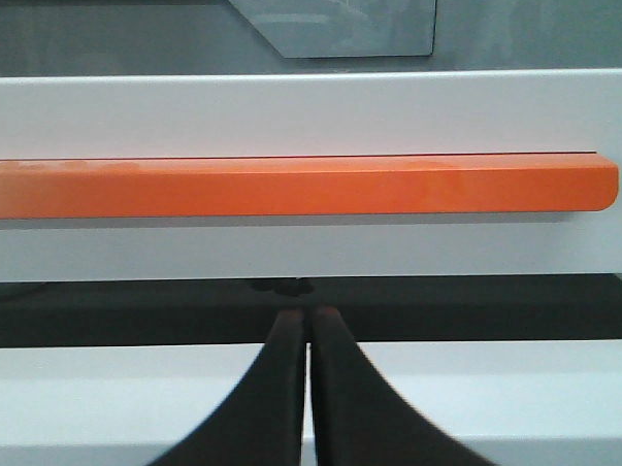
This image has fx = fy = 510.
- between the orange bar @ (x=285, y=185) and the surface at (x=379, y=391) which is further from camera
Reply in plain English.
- It's the orange bar @ (x=285, y=185).
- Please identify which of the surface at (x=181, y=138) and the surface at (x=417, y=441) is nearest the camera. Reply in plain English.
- The surface at (x=417, y=441) is nearer the lens.
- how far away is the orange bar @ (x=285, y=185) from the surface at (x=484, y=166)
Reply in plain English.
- 3.4 inches
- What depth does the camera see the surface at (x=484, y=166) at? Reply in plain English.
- It's roughly 8.8 inches from the lens.
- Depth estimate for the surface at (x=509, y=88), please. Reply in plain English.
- It's roughly 9.0 inches from the lens.
